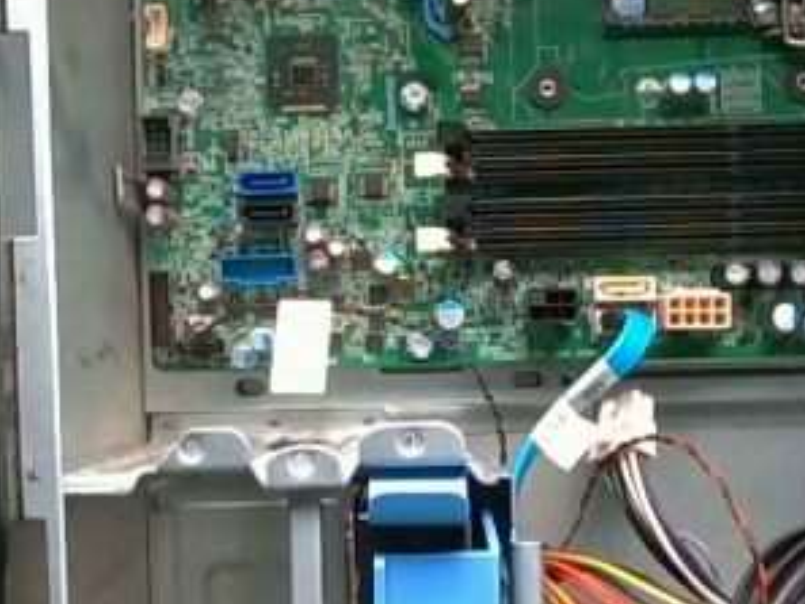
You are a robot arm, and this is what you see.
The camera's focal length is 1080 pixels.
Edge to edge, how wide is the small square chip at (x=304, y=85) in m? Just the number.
0.021

